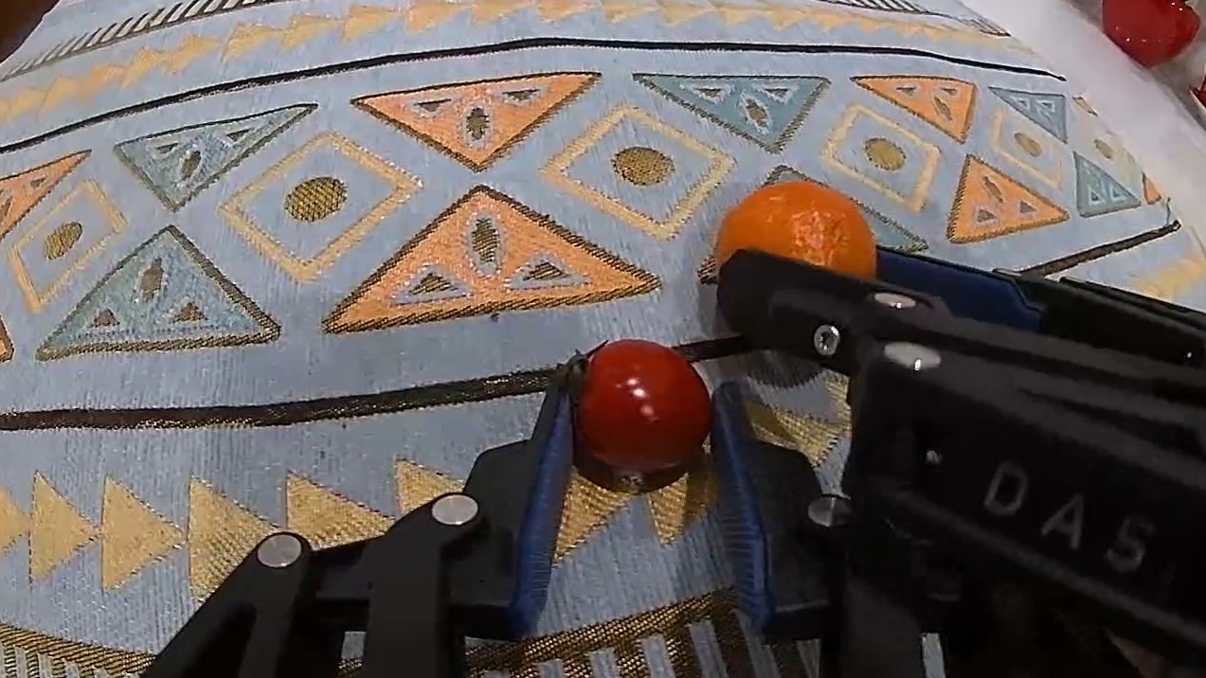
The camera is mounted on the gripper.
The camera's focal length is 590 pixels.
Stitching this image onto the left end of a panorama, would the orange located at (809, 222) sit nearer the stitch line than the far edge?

yes

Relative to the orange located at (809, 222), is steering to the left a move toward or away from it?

away from

